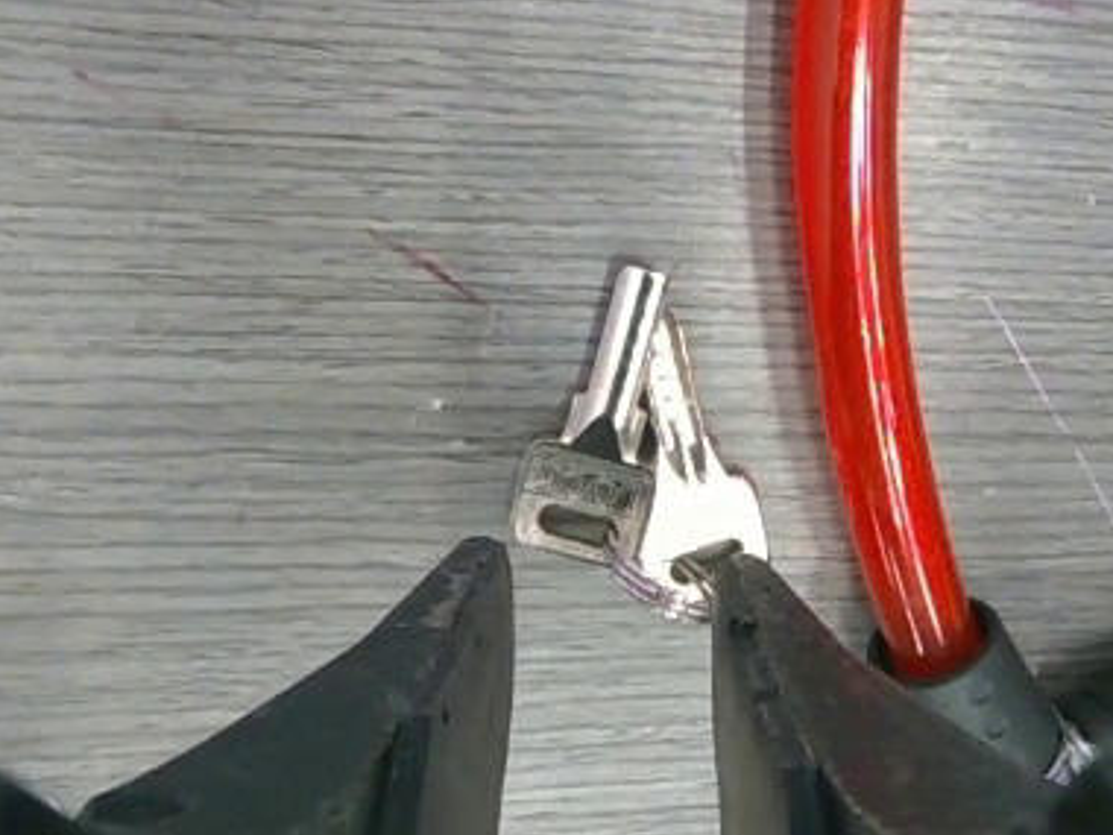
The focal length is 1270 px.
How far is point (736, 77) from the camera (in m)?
0.156
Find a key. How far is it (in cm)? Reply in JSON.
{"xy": [578, 514], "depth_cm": 17.1}
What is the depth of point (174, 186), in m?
0.148
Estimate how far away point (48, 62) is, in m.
0.141
